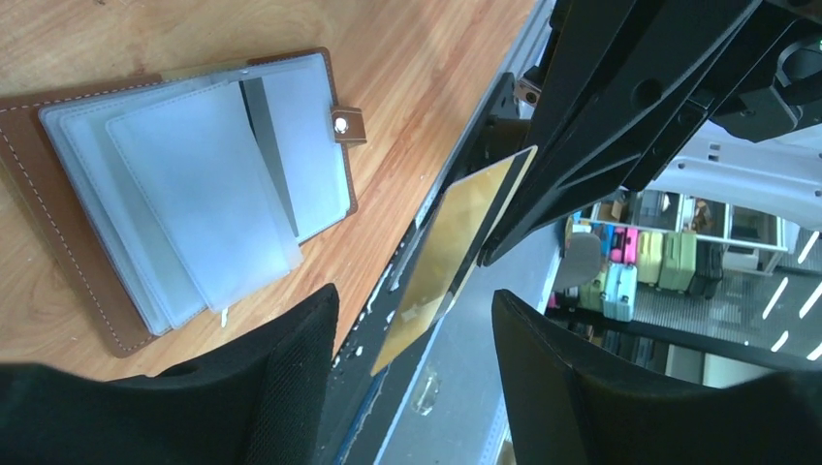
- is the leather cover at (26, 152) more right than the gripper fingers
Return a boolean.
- False
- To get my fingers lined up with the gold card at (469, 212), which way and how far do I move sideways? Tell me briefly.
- Just about 1.6 cm to the right.
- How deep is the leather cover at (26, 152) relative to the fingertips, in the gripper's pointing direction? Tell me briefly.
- The leather cover at (26, 152): 2.6 cm.
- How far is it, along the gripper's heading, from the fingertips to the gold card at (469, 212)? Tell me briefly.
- 0.7 cm forward.
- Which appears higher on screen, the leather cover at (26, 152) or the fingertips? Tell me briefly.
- The leather cover at (26, 152) is higher in the picture.
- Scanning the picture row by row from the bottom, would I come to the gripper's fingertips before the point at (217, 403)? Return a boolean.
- False.
